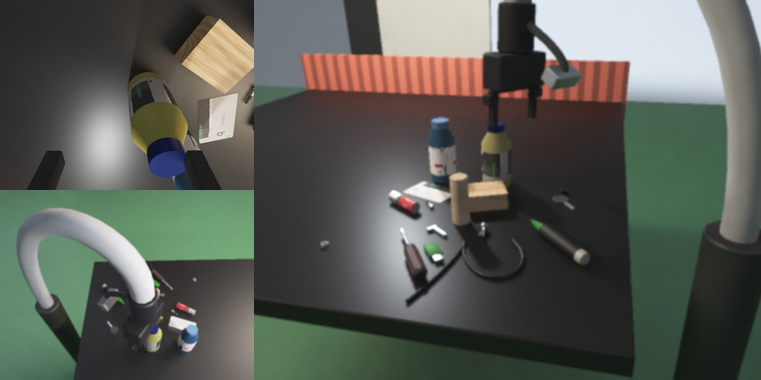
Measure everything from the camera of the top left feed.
For alignment with the bolt, what lateral step should the arm take?
1: 17.2 cm left
2: 17.2 cm right
Answer: 2
With depth held fixed, what translation aligns the gripper with the block?
1: 9.5 cm right; 4.8 cm down
2: 9.5 cm left; 4.8 cm down
3: 9.5 cm right; 4.8 cm up
4: 9.5 cm left; 4.8 cm up
Answer: 3
For the fingertips, which is closer: the card or the bottle @ 157,124?
1: the card
2: the bottle
Answer: 2
The bolt: how far in front of the fingers, along the direction the hand points?
1: 11.6 cm
2: 19.6 cm
Answer: 1
